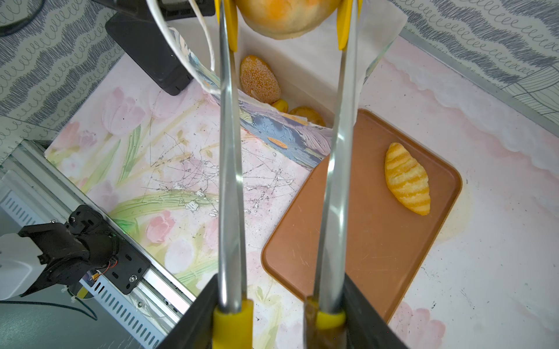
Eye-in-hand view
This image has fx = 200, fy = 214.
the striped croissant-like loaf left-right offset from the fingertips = right: 9 inches
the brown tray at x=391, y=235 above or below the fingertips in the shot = above
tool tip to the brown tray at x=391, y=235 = 15 inches
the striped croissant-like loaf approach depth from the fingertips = 11 inches
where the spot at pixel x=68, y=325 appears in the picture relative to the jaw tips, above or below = below
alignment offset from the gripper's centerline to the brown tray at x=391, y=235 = right: 9 inches; down: 8 inches
